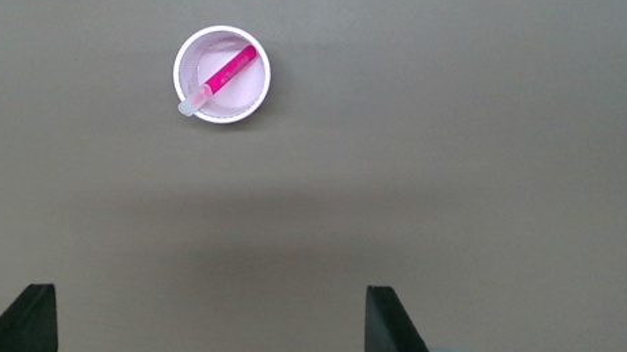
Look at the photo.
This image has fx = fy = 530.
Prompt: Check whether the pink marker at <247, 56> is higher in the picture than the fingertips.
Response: yes

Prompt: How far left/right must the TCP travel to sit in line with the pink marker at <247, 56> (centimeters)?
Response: 1.0 right

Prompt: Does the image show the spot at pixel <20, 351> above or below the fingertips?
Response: below

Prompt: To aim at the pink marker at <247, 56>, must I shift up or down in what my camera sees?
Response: up

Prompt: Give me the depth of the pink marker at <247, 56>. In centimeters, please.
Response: 52.6

